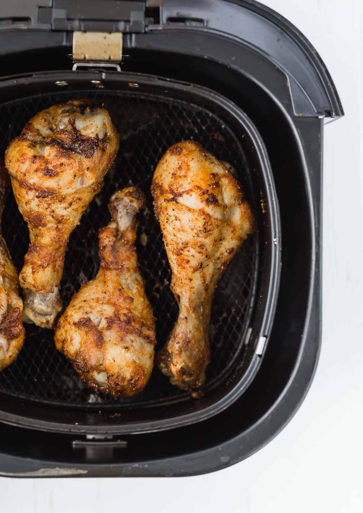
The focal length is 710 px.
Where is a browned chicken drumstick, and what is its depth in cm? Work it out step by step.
Position in the image: (195, 249)
Opposite edges: (188, 389), (201, 146)
Span in pixels = sqrt((201 - 188)**2 + (389 - 146)**2) = 243 px
True span ~ 13.0 cm
Depth = focal length * true span / span in pixels = 710 * 13.0 / 243 = 38.0 cm
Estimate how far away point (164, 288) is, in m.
0.411
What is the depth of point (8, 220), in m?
0.404
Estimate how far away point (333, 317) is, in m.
0.436
